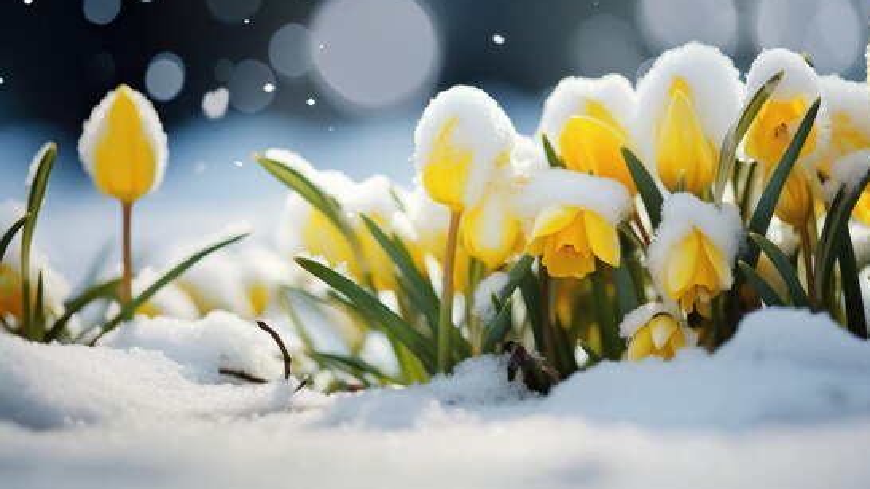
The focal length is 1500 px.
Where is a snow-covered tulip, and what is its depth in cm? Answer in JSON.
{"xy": [125, 156], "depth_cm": 66.4}
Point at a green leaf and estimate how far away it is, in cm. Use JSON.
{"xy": [29, 231], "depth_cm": 65.0}
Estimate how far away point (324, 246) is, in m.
0.695
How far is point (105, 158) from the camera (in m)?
0.664
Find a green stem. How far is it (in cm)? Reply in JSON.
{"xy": [446, 297], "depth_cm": 59.7}
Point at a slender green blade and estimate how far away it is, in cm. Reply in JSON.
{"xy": [164, 282], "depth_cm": 67.6}
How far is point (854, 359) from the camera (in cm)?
51.8
